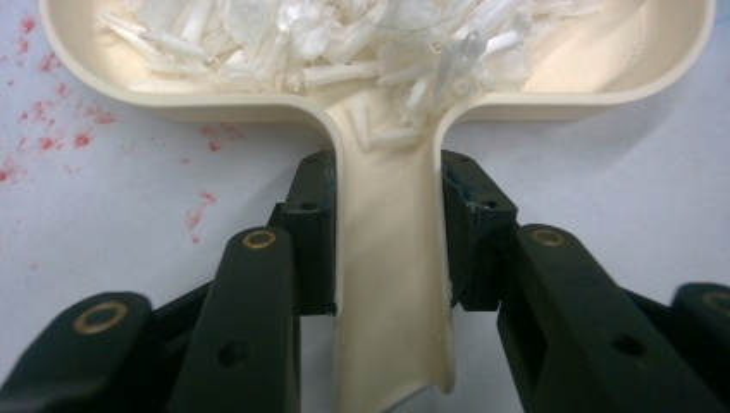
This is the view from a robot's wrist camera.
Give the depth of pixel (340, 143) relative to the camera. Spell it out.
Three inches.
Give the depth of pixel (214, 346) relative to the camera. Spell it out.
Two inches.
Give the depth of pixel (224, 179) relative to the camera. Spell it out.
Four inches.
